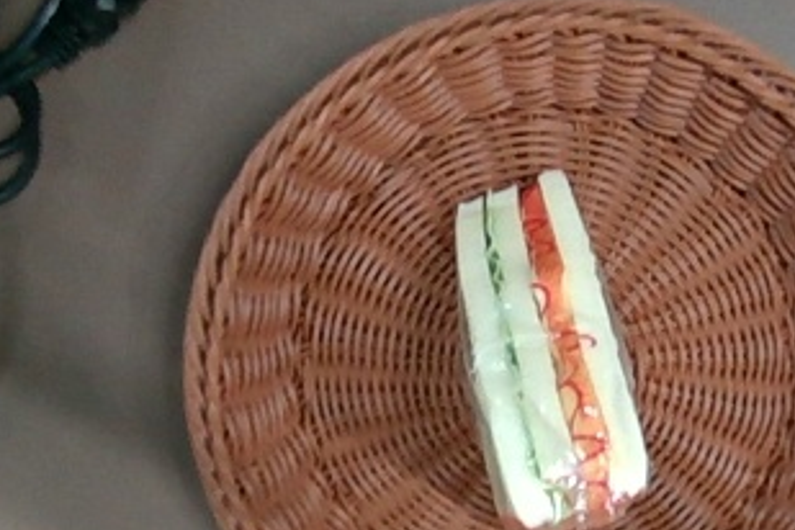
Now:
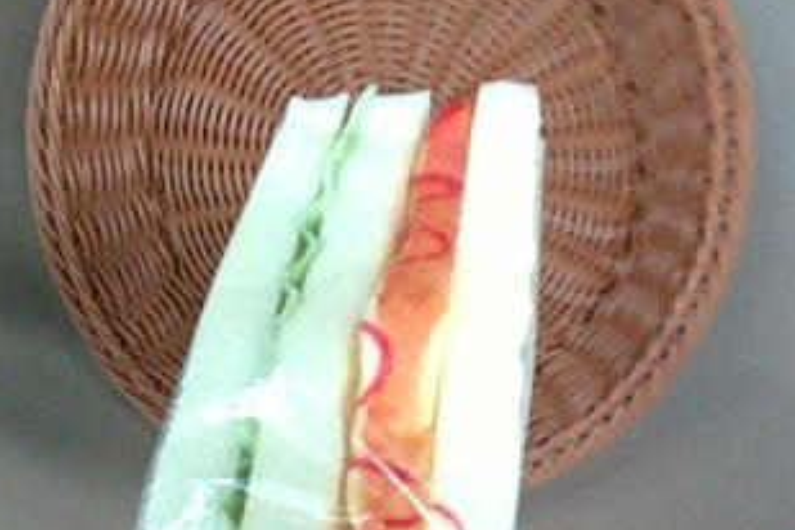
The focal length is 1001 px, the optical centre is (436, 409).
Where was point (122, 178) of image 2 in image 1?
[274, 321]
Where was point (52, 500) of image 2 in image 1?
out of view
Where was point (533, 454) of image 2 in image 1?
out of view
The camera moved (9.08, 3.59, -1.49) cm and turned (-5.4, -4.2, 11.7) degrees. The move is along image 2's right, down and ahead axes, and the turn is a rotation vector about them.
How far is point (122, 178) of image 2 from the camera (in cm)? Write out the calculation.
Match in image 1: (274, 321)
Lens distortion: small
With the camera's turn undone = (274, 321) rotated by (5.4, 4.2, -11.7) degrees = (323, 254)
Disparity in x = 323 − 122 = 201 px
Pixels from centre = 323 − 436 = -113 px
Depth = (focal length × move right − pixels from centre × move ahead) / disparity = (1001 × 9.08 − (-113) × (-1.49)) / 201 = (9089.08 − 168.37) / 201 = 8920.71 / 201 = 44.4 cm
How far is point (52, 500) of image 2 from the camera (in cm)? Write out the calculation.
Match in image 1: out of view, so can't triangulate
Depth ≈ 51.4 cm
